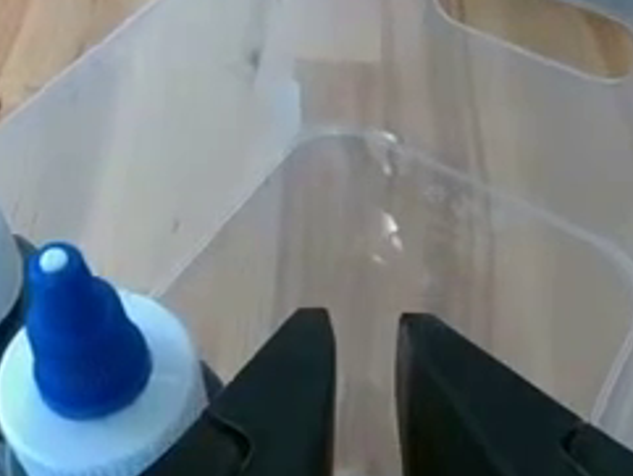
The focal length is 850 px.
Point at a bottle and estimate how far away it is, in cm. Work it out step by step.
Pixel: (101, 401)
Opposite edges: (9, 443), (152, 299)
Size in pixels = sqrt((152 - 9)^2 + (443 - 299)^2) = 203 px
Actual size: about 2.2 cm
Depth = focal length * actual size / size in pixels = 850 * 2.2 / 203 = 9.2 cm
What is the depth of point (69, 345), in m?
0.089
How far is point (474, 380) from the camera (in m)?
0.084
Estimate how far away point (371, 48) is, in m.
0.276
